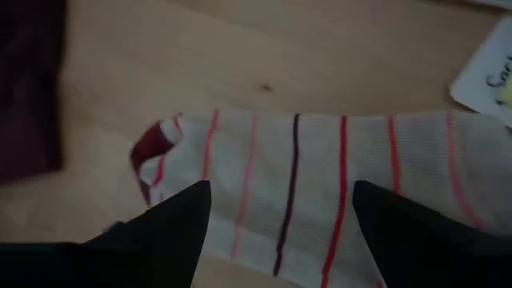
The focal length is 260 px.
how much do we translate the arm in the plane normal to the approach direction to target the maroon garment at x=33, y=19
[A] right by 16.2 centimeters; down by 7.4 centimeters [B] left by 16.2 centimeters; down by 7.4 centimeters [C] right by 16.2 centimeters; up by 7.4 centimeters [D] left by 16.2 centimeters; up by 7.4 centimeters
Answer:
D
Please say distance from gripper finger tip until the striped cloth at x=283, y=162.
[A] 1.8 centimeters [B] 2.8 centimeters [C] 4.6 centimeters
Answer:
A
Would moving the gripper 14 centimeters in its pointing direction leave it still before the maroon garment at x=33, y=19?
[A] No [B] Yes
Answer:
A
